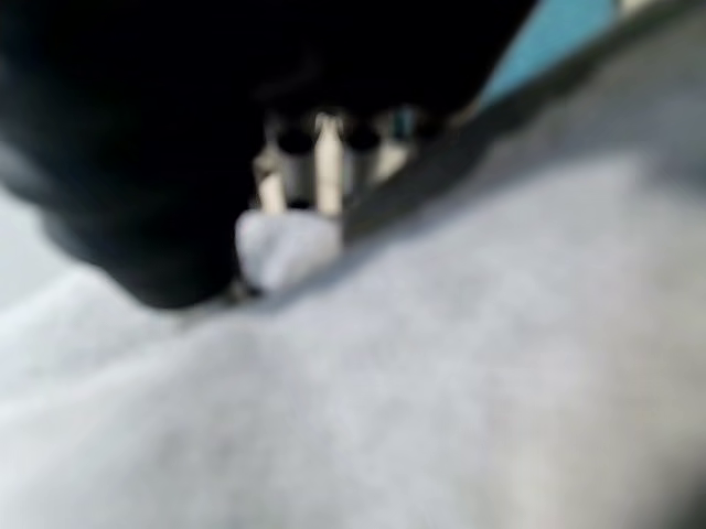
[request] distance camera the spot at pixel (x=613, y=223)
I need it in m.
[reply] roughly 0.089 m
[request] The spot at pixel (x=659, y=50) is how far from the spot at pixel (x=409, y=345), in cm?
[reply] roughly 11.4 cm
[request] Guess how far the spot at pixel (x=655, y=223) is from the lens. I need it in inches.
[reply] roughly 3.4 in
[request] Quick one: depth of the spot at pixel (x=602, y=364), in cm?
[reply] roughly 7.7 cm
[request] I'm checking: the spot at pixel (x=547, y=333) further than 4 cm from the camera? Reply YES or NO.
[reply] YES
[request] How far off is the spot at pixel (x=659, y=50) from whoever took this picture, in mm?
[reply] roughly 100 mm
